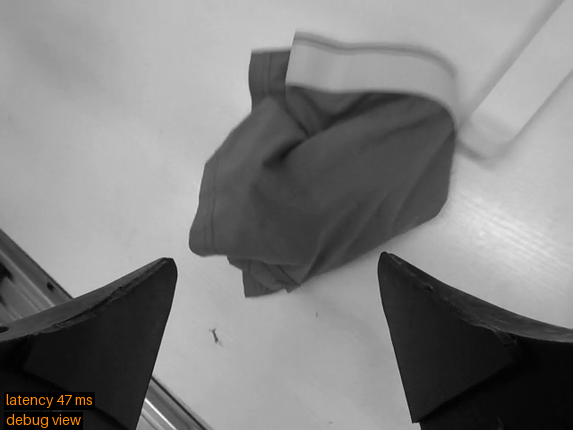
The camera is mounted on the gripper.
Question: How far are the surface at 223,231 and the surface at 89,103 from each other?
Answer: 229 mm

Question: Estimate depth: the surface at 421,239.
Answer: 253 mm

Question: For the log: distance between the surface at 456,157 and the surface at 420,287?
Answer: 172 mm

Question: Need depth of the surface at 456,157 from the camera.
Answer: 245 mm

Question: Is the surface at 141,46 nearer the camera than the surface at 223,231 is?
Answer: no

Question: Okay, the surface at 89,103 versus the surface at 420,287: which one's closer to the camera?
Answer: the surface at 420,287

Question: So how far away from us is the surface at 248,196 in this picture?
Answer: 223 mm

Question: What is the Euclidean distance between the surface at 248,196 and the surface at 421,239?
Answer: 127 mm

